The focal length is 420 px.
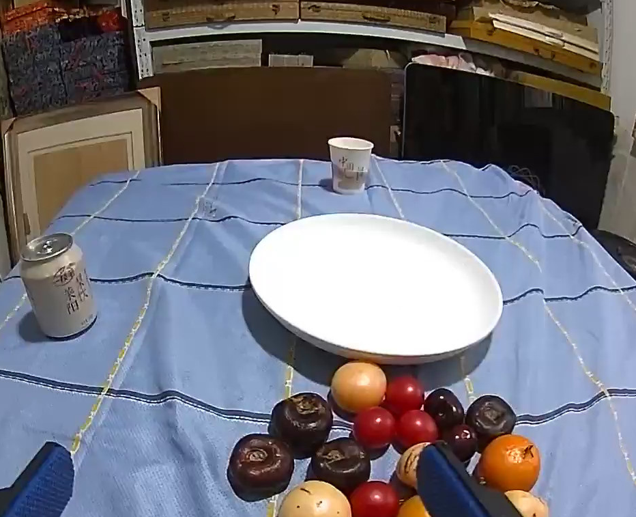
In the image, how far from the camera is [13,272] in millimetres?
441

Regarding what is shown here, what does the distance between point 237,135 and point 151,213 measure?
91.8 centimetres

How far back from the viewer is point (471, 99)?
137.7 cm

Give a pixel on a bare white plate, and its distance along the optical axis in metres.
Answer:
(377, 287), 0.442 metres

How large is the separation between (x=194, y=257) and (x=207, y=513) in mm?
325

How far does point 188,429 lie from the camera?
0.269m

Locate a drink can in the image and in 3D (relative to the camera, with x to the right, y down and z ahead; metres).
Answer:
[59, 287], at (-0.229, 0.019, 0.325)

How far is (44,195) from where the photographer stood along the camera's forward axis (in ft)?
4.391

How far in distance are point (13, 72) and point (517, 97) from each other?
1944 mm

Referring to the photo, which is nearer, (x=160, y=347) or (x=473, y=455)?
(x=473, y=455)

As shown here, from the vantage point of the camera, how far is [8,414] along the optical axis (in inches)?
10.15

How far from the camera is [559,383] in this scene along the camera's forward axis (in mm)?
340

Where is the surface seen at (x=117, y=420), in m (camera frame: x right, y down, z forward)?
(-0.151, 0.120, 0.274)

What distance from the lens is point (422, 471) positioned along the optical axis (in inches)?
4.06

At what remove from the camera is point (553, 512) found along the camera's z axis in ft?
0.736

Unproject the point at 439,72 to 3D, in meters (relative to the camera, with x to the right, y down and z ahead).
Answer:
(0.442, -0.657, 1.331)

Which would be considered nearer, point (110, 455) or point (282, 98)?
point (110, 455)

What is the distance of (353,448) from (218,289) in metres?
0.242

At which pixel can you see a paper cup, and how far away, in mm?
(349,164), 662 mm

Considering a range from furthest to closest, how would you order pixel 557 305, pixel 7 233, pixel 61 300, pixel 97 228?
pixel 7 233
pixel 97 228
pixel 557 305
pixel 61 300
